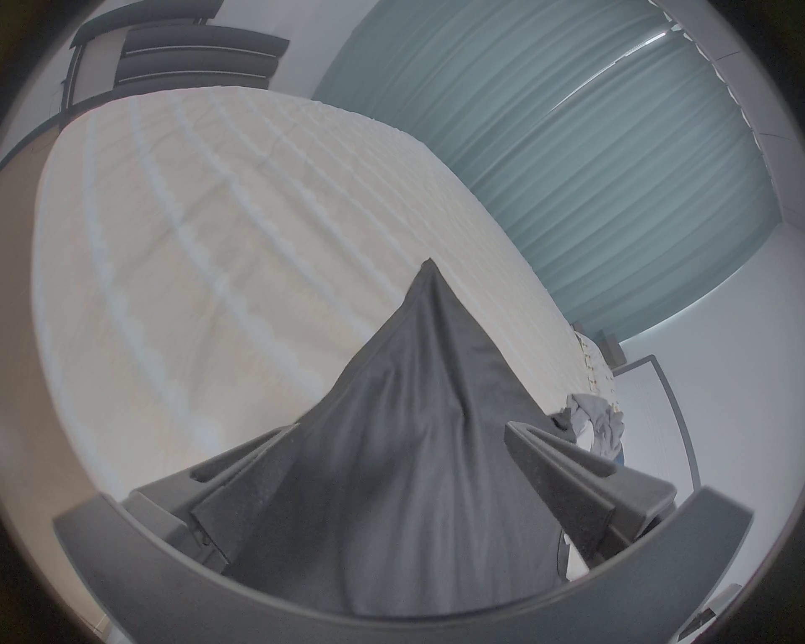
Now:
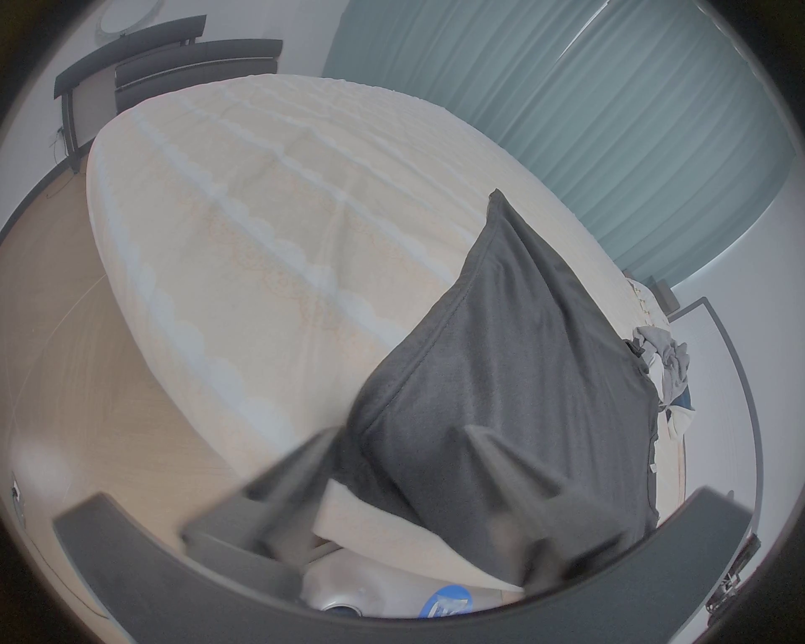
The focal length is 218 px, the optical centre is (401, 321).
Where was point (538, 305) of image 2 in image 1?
[427, 413]
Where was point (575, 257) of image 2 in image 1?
[514, 325]
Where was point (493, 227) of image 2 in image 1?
[406, 312]
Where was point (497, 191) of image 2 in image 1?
[430, 261]
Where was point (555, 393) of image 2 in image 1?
[420, 510]
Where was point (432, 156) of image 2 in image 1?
[368, 213]
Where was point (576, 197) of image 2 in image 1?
[537, 249]
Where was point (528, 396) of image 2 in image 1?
[380, 517]
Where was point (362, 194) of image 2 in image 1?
[246, 282]
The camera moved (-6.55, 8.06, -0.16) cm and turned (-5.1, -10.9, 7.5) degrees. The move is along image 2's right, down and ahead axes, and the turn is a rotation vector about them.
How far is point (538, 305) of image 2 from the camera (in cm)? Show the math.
Match in image 1: (427, 413)
Lens distortion: too large to triangulate
Depth by eye ~ 19.8 cm
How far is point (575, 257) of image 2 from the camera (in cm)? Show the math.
Match in image 1: (514, 325)
Lens distortion: too large to triangulate
Depth by eye ~ 41.3 cm
